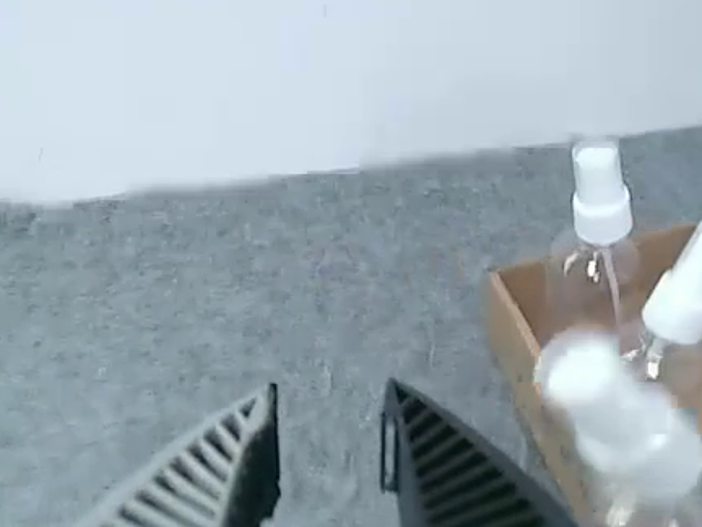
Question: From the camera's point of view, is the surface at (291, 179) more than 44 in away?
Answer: no

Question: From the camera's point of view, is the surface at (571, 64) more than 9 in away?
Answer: yes

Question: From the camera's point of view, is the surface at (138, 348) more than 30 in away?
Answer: no

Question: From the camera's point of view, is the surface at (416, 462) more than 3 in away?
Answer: yes

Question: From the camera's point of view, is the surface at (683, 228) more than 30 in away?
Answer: no

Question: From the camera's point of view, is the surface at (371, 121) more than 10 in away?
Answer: yes

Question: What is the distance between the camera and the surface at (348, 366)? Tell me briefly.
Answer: 16 in, roughly.

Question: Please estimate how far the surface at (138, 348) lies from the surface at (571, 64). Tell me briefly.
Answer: Straight line: 13 in.

